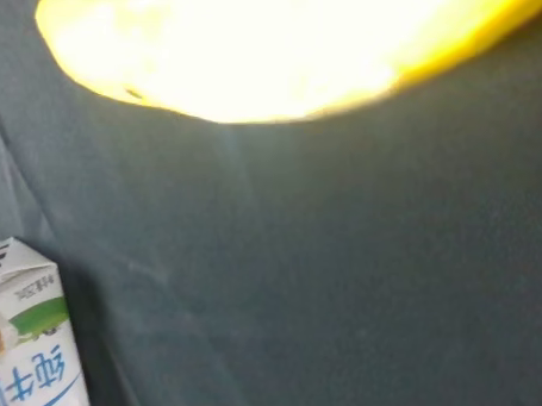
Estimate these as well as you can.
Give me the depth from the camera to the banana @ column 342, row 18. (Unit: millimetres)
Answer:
128 mm or so.
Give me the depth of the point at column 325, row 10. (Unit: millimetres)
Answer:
130 mm or so.
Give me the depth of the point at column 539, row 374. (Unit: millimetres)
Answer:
179 mm or so.
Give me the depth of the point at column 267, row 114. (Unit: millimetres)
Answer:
153 mm or so.
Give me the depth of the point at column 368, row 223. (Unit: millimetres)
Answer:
194 mm or so.
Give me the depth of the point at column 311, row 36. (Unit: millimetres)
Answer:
135 mm or so.
